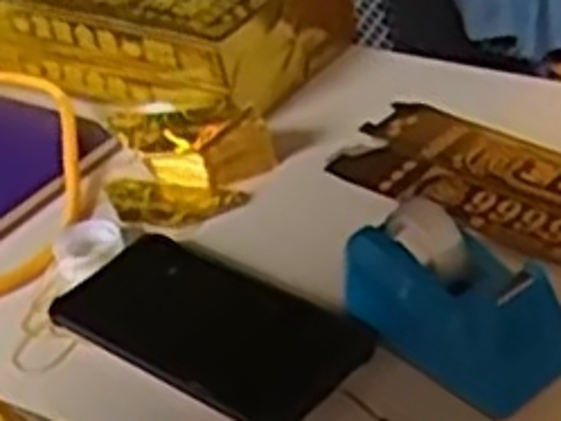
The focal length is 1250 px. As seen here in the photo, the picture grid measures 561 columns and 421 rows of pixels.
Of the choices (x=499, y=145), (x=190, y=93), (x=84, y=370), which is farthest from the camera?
(x=190, y=93)

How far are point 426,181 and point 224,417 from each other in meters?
0.204

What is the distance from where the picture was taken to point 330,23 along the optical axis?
0.877 m

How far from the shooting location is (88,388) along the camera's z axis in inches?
24.47

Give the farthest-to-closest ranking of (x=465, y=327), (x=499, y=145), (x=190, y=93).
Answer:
(x=190, y=93), (x=499, y=145), (x=465, y=327)

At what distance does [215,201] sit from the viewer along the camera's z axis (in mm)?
746

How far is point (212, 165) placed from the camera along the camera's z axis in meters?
0.746

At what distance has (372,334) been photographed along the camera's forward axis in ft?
2.016

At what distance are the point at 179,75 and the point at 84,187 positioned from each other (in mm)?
94

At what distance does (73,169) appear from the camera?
78.3 centimetres

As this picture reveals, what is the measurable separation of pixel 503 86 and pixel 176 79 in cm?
21.0

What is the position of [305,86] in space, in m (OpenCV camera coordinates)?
(0.017, -0.083, 0.842)

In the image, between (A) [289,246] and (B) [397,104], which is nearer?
(A) [289,246]

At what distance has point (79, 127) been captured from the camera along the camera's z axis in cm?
81.8

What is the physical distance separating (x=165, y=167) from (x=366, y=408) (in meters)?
0.245

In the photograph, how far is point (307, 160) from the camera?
74.8 centimetres

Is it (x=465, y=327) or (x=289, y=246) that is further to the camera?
(x=289, y=246)

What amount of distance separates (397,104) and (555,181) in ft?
0.441

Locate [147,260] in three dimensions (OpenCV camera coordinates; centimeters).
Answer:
(-6.9, 2.6, 67.8)

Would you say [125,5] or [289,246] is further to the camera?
[125,5]

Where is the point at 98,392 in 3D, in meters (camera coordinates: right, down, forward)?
(-0.085, 0.086, 0.616)

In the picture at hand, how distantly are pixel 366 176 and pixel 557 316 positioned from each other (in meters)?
0.204

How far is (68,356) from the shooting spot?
2.119ft
